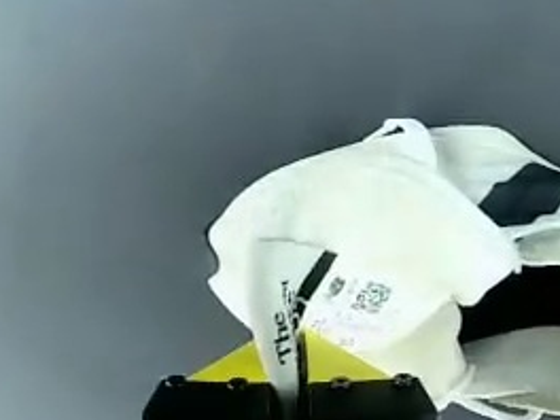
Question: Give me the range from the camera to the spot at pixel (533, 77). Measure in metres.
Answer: 0.182 metres

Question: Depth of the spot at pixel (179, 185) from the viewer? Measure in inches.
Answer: 10.0 inches

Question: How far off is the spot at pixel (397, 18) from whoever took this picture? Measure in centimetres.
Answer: 20.1 centimetres

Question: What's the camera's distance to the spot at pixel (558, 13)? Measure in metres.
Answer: 0.173 metres

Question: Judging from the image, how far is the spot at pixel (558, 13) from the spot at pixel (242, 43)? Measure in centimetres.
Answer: 16.7 centimetres

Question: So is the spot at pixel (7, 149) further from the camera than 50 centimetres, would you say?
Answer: no

